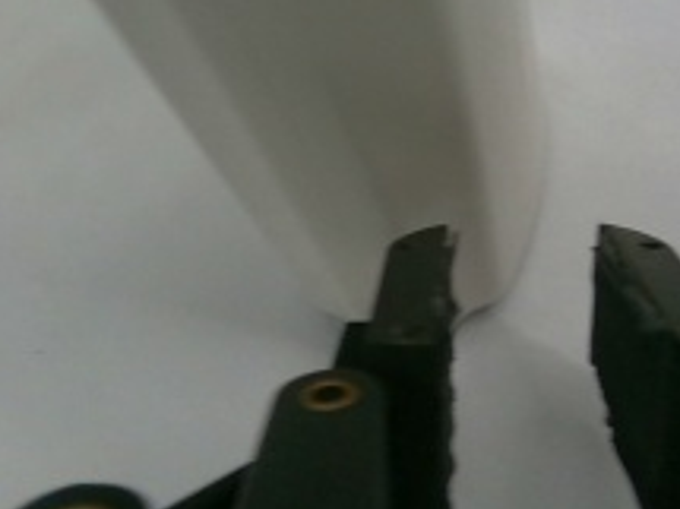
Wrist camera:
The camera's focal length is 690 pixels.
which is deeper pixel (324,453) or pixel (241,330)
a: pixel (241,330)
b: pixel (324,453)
a
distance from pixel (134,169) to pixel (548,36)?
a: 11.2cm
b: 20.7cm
a
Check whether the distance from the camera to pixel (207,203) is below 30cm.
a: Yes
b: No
a
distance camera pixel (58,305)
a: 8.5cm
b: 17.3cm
b
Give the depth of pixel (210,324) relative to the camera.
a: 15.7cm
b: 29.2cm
a
